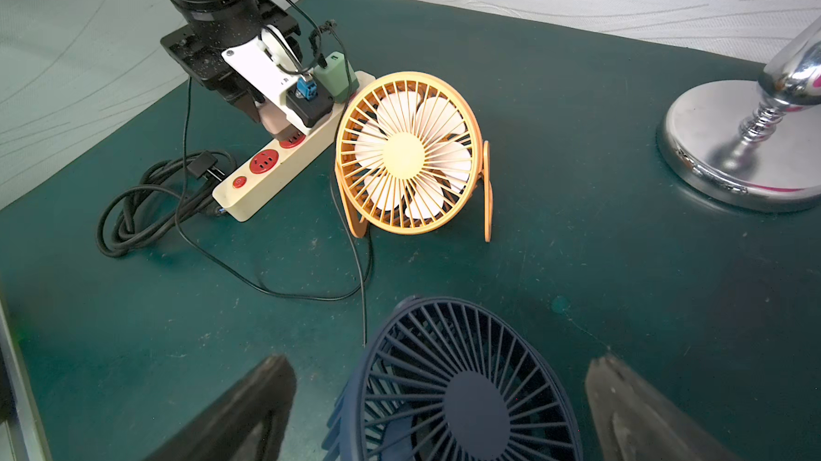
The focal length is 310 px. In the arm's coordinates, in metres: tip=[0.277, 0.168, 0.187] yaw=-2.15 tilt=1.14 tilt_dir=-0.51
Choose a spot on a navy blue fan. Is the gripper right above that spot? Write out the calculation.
Navy blue fan: pixel (461, 397)
Where the gripper would land: (456, 411)
Error right in the picture: about 0.002 m
Error up in the picture: about 0.006 m
Picture right, in the arm's axes = (cos(yaw), sin(yaw)) = (cos(-2.15), sin(-2.15)) = (-0.547, -0.837)
Picture up, in the arm's axes = (-sin(yaw), cos(yaw)) = (0.837, -0.547)
Move = error right * picture right + error up * picture up = 0.002 * (-0.547, -0.837) + 0.006 * (0.837, -0.547) = (0.004, -0.005) m
Goal = tip + move = (0.277, 0.168) + (0.004, -0.005) = (0.281, 0.163) m
Distance to move = sqrt(0.004^2 + (-0.005)^2) = 0.006 m
Lined up (within 0.02 m)? 0.006 < 0.02, so yes
